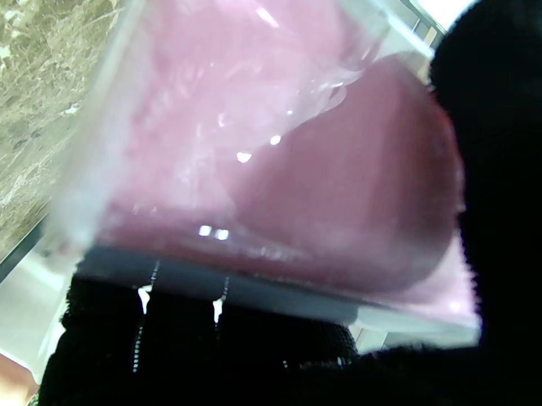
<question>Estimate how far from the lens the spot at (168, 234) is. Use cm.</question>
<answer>8.9</answer>
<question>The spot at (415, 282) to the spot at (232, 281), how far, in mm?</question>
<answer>69</answer>
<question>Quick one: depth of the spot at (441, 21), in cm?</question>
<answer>91.0</answer>
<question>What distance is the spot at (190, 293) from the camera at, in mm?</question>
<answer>82</answer>
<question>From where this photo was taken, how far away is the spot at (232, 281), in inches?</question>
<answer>3.4</answer>
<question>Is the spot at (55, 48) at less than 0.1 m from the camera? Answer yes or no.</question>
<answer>no</answer>
